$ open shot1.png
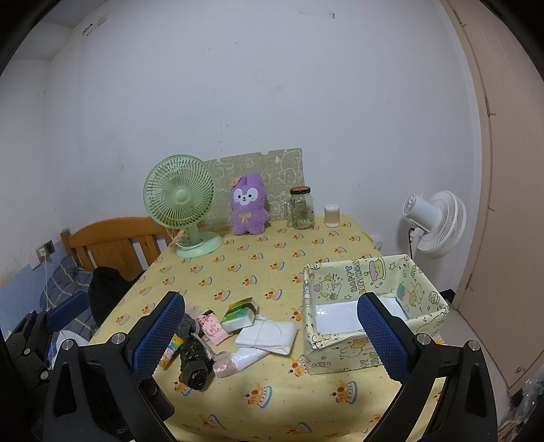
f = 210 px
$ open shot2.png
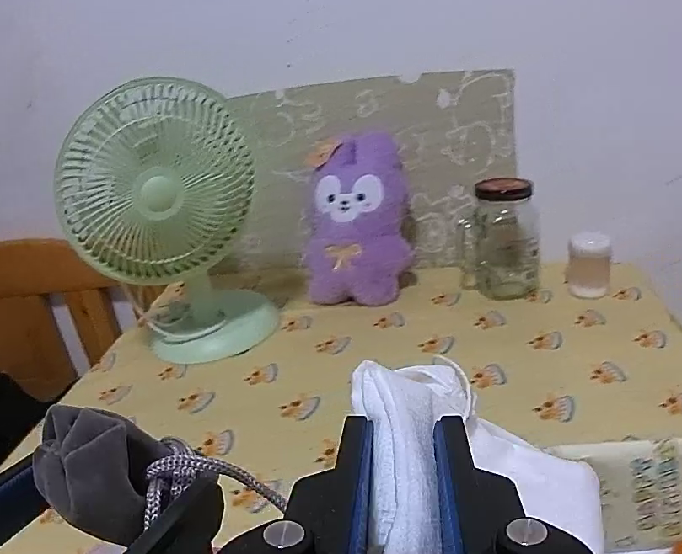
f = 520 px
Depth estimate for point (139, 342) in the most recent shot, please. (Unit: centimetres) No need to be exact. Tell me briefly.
66 cm or so.
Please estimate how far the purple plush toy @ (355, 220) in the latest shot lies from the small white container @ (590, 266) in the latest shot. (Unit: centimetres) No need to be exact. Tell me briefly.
I'd say 30 cm.
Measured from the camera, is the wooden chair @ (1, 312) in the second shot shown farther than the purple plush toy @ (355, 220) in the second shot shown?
yes
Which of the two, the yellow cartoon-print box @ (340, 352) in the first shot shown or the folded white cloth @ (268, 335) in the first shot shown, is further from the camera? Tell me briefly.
The folded white cloth, by depth.
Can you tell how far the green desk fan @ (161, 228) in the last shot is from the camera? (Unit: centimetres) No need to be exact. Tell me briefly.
Depth: 49 cm.
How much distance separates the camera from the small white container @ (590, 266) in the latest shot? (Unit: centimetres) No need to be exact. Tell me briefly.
Somewhere near 58 cm.
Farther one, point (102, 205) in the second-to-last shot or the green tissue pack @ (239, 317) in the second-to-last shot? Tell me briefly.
The more distant is point (102, 205) in the second-to-last shot.
